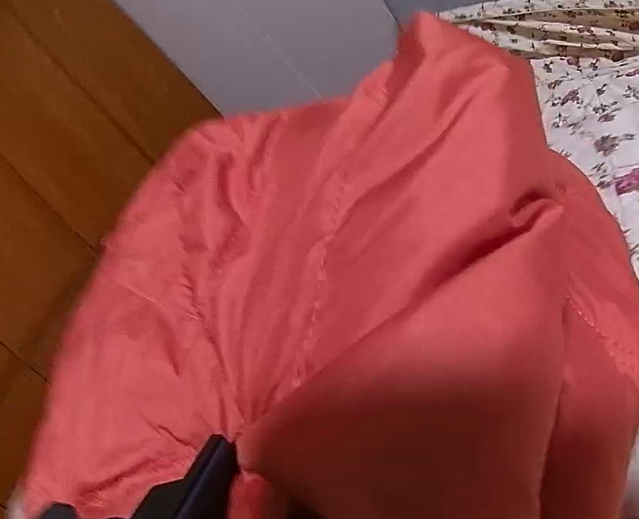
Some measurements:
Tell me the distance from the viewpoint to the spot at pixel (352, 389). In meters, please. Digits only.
0.06
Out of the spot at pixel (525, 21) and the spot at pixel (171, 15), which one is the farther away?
spot at pixel (171, 15)
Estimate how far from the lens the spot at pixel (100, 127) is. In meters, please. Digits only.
1.39
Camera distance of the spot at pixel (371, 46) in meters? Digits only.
1.31
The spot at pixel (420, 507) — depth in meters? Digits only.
0.05
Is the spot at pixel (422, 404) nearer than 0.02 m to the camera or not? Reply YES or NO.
NO
